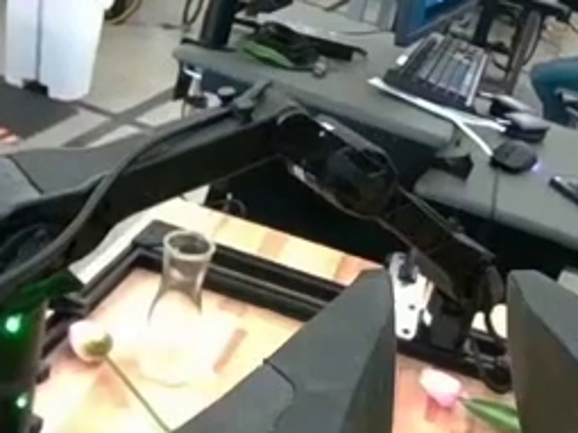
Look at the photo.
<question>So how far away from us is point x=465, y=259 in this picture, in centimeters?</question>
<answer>75.2 cm</answer>
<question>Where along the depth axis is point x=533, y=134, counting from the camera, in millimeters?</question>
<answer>1384 mm</answer>
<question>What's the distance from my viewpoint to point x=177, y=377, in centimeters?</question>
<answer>73.7 cm</answer>
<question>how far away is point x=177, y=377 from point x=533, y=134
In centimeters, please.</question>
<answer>92.5 cm</answer>
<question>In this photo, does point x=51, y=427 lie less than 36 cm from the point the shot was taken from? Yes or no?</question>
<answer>No</answer>
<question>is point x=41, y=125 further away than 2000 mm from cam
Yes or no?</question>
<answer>Yes</answer>
